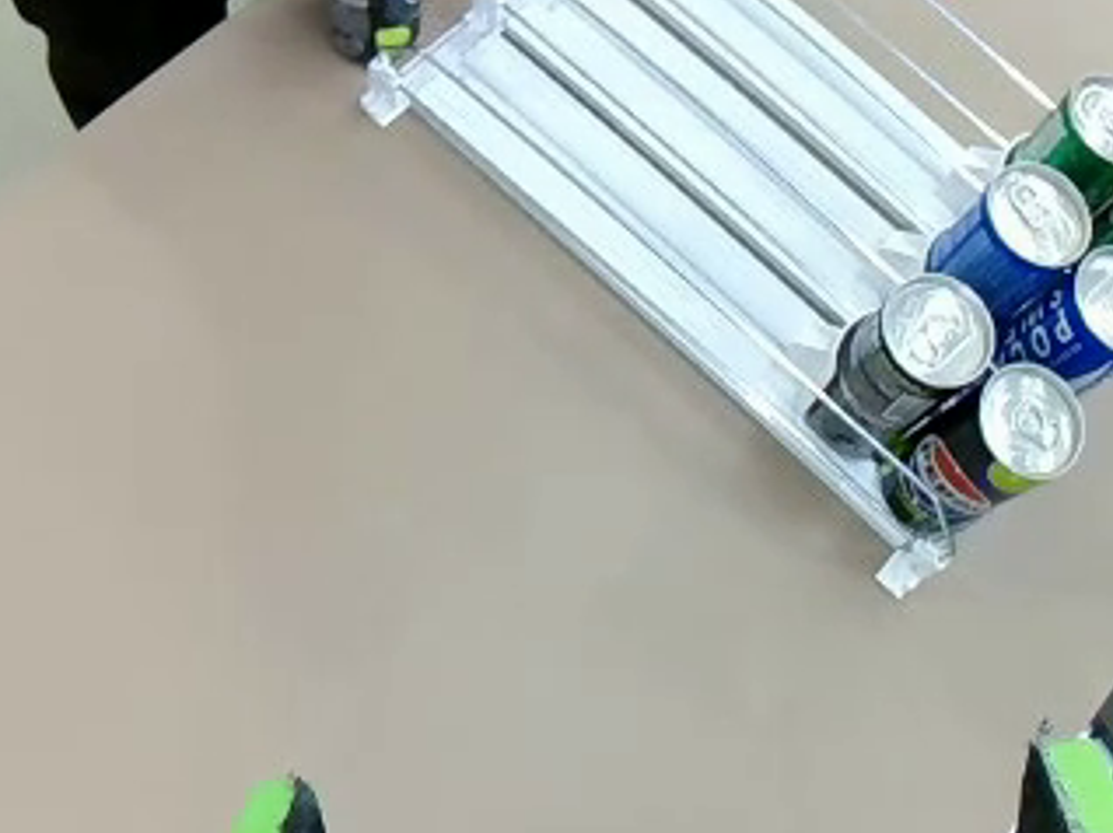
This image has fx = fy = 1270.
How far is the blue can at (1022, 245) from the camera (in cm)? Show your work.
True size: about 4.6 cm
Endpoints: (978, 204), (1055, 276)
Apparent size = sqrt((1055 - 978)^2 + (276 - 204)^2) = 105 px
Distance = focal length * true size / apparent size = 1270 * 4.6 / 105 = 55.6 cm
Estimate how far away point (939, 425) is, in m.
0.562
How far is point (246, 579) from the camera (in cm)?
57.5
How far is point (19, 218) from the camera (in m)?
0.608
